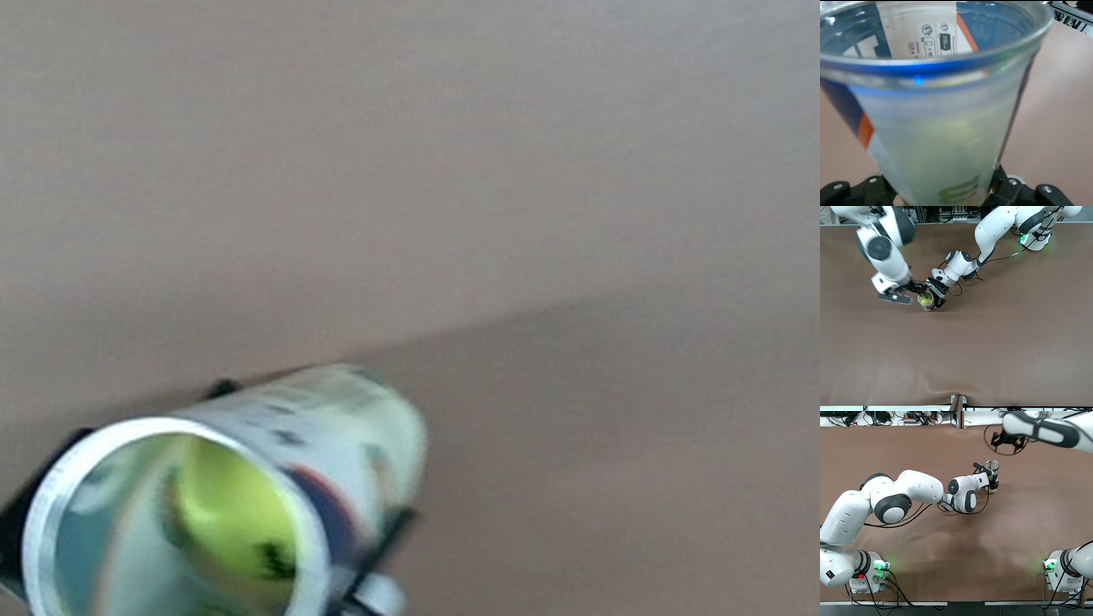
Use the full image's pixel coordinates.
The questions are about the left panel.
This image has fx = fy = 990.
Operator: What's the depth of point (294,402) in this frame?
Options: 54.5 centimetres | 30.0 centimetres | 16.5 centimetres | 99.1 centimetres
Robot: 30.0 centimetres
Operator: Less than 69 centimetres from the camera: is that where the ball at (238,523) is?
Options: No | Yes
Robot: Yes
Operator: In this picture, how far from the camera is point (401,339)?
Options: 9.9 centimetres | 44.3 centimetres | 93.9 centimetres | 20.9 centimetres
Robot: 44.3 centimetres
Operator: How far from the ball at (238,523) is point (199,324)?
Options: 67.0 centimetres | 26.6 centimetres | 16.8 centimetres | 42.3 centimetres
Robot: 16.8 centimetres
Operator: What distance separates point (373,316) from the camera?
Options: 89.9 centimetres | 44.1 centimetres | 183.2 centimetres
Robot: 44.1 centimetres
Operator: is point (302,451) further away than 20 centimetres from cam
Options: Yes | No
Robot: Yes
